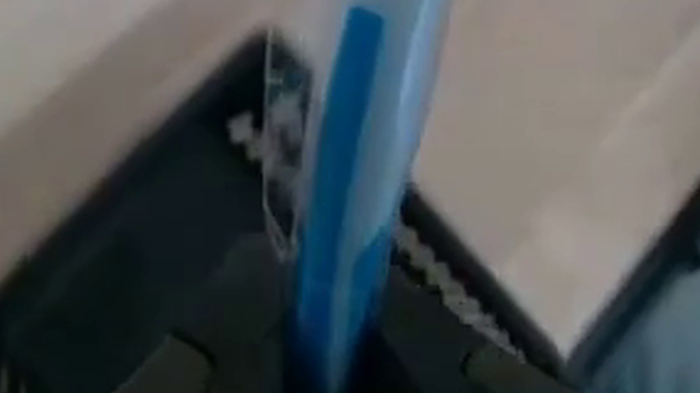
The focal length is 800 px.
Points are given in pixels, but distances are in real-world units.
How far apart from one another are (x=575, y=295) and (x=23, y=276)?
196 mm

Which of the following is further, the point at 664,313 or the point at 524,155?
the point at 664,313

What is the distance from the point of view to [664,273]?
1.078 ft

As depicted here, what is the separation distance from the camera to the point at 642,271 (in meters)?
0.32

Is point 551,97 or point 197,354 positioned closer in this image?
point 197,354

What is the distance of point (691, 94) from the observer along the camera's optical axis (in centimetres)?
33.5

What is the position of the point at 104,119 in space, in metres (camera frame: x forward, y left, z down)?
(0.222, 0.071, -0.022)

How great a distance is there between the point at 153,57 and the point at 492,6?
126 millimetres

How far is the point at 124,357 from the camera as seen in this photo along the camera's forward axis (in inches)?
8.67

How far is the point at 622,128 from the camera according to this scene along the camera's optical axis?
31.8 centimetres

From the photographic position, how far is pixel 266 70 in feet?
0.80

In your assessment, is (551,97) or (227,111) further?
(551,97)

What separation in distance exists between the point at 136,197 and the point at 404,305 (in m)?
0.15

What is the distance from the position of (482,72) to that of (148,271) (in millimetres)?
137

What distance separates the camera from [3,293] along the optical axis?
0.21m

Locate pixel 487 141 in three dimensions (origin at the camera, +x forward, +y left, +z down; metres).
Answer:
(0.288, -0.047, -0.020)

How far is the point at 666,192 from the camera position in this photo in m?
0.33

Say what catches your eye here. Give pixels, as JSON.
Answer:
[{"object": "wrapped toothbrush", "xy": [384, 45]}]
